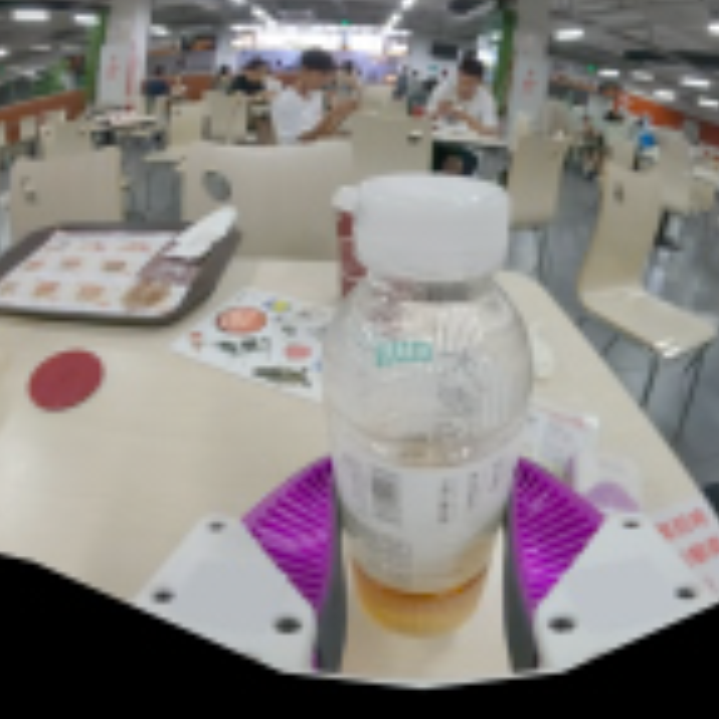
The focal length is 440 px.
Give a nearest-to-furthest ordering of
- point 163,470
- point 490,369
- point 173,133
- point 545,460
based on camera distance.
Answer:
point 490,369
point 163,470
point 545,460
point 173,133

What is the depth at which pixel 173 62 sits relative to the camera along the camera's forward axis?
5848mm

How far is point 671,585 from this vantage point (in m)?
0.065

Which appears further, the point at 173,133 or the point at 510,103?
the point at 510,103

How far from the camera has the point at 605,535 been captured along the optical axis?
89mm

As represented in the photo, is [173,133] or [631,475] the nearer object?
[631,475]

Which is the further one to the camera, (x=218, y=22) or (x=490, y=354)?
(x=218, y=22)

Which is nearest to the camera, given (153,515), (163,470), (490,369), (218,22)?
(490,369)

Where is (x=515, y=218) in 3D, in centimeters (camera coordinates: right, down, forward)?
(68.5, -61.6, 178.9)

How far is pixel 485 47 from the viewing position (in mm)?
6016

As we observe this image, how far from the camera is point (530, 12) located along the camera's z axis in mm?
5011

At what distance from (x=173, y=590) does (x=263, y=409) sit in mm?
280

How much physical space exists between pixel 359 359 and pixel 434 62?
27.480 ft

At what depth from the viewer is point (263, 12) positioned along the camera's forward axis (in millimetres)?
5845

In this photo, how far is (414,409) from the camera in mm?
93

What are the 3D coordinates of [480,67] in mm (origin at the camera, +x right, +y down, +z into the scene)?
(725, -1838, 2268)

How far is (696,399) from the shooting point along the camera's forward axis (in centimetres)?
158.1

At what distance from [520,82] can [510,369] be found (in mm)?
7539

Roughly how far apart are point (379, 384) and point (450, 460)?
0.024 meters

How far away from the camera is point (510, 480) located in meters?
0.116

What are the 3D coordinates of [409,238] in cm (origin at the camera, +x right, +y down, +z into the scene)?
(0.9, -2.3, 8.2)

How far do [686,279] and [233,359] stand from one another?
3.785 m

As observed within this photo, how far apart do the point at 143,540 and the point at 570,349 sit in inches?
17.55
